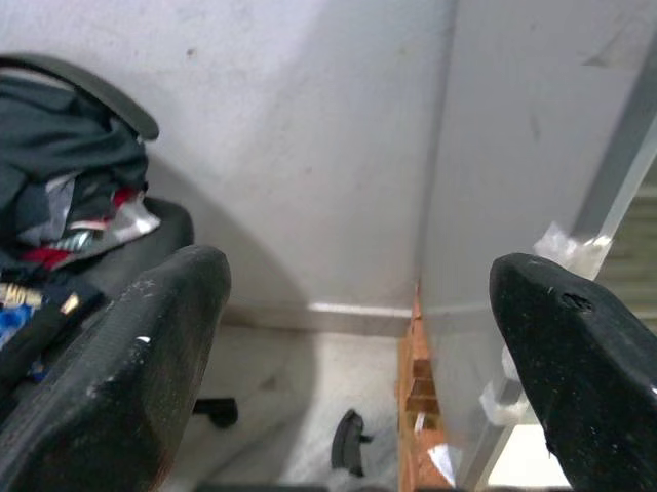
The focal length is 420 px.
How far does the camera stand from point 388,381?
0.922 m

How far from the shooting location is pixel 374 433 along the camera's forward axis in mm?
843

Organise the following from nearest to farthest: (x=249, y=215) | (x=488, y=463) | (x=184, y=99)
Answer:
(x=488, y=463), (x=184, y=99), (x=249, y=215)

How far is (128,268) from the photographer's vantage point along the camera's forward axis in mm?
569

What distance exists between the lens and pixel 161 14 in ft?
2.087

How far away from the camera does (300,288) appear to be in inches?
37.54

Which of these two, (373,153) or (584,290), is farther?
(373,153)

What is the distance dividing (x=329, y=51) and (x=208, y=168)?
1.037 ft

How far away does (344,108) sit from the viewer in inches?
27.27

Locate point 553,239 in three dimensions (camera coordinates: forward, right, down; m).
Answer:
(0.287, 0.155, -0.004)

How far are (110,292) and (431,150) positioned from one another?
1.767ft

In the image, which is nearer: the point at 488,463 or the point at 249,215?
the point at 488,463

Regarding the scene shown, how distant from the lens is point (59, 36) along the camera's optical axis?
67.2 cm

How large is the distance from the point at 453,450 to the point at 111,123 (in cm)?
67.3

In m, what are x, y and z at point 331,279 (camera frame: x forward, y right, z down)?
(0.926, 0.002, 0.077)

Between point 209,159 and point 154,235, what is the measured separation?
0.229 meters

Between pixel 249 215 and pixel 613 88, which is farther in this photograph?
pixel 249 215

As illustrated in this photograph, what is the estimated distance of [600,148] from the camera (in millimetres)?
236

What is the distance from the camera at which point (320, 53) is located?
64.4 cm

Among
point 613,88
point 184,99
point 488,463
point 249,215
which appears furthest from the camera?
point 249,215

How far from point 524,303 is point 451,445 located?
0.586m

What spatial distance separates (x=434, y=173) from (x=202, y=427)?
68.4cm

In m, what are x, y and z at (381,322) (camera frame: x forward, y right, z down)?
(0.971, 0.119, 0.181)
